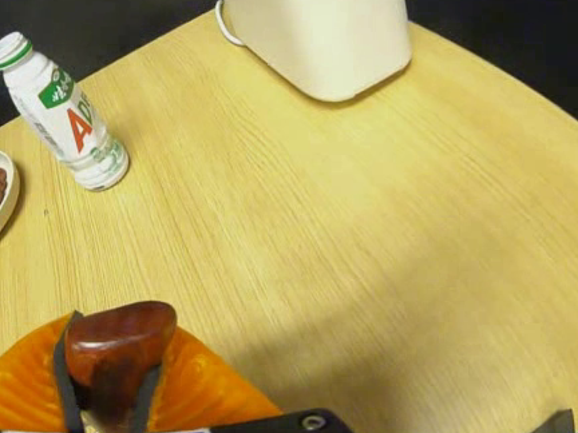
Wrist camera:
Prompt: How much farther into the scene does the spot at pixel (169, 82) lie than the dark brown wooden spoon near (117, 344)? Answer in cm. Just the number.
Response: 38.7

Prompt: Measure the dark brown wooden spoon near (117, 344) to the spot at pixel (286, 62), straight line. Answer in cm. Just the number.
Response: 34.5

Prompt: Is the camera closer to the spot at pixel (403, 380) than to the spot at pixel (193, 155)? (yes/no)
Response: yes

Prompt: Pick the farther one: the spot at pixel (142, 281) or the spot at pixel (158, 3).
Response: spot at pixel (158, 3)

Prompt: Taking 70 cm as the threshold, is the spot at pixel (286, 62) beyond it from the camera? (yes/no)
Response: no

